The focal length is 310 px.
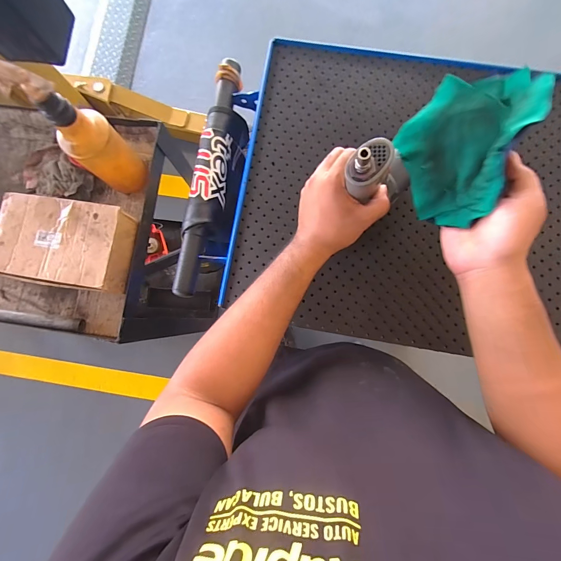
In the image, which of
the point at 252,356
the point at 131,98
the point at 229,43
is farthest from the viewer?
the point at 229,43

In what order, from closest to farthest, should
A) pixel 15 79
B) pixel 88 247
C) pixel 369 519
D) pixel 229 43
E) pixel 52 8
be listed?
1. pixel 369 519
2. pixel 15 79
3. pixel 88 247
4. pixel 52 8
5. pixel 229 43

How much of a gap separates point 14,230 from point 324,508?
2.305 feet

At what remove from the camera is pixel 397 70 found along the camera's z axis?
514 millimetres

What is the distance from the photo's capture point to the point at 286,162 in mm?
497

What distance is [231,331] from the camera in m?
0.347

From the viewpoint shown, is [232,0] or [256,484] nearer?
[256,484]

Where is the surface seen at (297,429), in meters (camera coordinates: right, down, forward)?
(0.013, 0.114, 0.239)

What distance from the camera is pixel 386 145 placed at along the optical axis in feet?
1.023

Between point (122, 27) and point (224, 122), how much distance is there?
5.361ft

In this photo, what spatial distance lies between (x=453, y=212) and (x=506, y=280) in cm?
9.2

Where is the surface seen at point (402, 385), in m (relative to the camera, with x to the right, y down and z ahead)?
(0.134, 0.115, 0.342)

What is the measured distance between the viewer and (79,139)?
49.2 centimetres

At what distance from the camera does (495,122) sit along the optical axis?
1.023 ft

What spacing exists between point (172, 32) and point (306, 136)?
1726 millimetres

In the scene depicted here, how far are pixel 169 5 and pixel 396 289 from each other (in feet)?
6.838

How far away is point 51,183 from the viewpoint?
26.05 inches

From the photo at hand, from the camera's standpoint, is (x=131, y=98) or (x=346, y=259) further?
(x=131, y=98)

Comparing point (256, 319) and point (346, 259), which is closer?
point (256, 319)

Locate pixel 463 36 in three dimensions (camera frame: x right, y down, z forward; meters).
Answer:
(1.011, -1.349, 1.717)

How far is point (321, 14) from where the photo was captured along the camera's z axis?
168.7 centimetres

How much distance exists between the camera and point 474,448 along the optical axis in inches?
9.72

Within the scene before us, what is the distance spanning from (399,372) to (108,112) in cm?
162.0
